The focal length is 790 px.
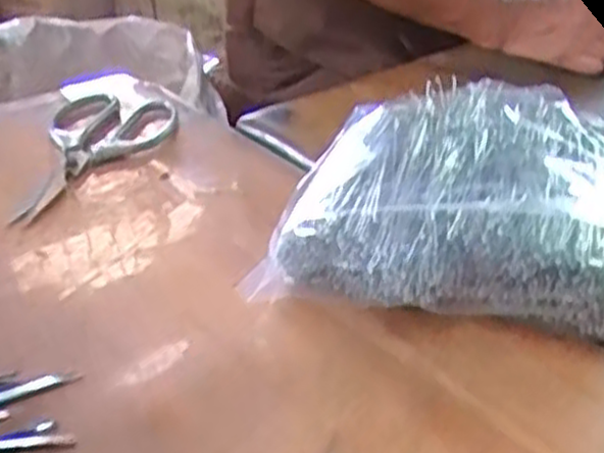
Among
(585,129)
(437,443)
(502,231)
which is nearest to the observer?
(437,443)

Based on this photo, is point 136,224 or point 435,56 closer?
point 136,224

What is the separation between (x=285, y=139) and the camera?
63.7cm

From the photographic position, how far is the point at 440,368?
0.431 m

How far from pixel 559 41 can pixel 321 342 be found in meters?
0.488

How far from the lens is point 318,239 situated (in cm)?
46.5

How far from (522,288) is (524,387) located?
56mm

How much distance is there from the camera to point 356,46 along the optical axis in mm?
818

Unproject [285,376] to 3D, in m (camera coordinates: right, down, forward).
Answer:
(-0.009, 0.079, 0.413)

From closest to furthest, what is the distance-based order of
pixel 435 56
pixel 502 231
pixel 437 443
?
1. pixel 437 443
2. pixel 502 231
3. pixel 435 56

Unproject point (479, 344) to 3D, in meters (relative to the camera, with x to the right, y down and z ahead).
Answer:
(0.103, 0.069, 0.453)

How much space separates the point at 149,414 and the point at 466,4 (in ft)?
1.823

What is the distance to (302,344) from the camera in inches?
17.18

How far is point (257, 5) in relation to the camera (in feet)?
2.768

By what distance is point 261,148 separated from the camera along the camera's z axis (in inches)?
24.34

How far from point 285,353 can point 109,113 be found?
1.057ft

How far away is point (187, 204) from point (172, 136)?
0.275ft

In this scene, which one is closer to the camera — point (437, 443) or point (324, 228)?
point (437, 443)

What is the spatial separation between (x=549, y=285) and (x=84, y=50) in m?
0.756

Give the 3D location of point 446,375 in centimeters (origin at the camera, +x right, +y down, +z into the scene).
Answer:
(7.9, 8.2, 42.6)

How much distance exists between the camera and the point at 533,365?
17.39 inches

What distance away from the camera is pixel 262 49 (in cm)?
85.5
